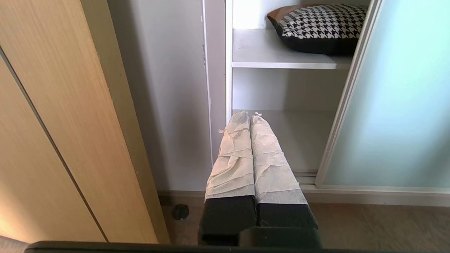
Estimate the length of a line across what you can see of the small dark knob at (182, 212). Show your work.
Physical span ≈ 6.3 cm
Edges: (172, 212), (189, 212)
Apparent span = 189 − 172 = 17 px
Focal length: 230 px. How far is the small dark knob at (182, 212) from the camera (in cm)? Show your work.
Depth = focal length × physical span ÷ apparent span = 230 × 6.3 ÷ 17 = 85.2 cm
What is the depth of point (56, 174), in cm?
44.2
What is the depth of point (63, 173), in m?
0.436
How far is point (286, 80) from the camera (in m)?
1.212
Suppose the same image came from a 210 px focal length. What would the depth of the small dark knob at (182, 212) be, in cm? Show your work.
Depth = focal length × physical span ÷ apparent span = 210 × 6.3 ÷ 17 = 77.8 cm
